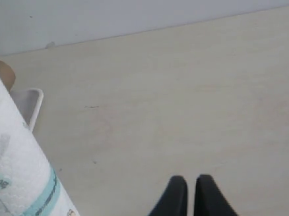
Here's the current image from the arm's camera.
> What's the left-right separation from the fingertips to the roll located at (16,192) (centimetres)? Positive means right.
-12.0
> Along the gripper's pointing direction, how far is the fingertip plane from the roll located at (16,192) (centimetres)?
9.1
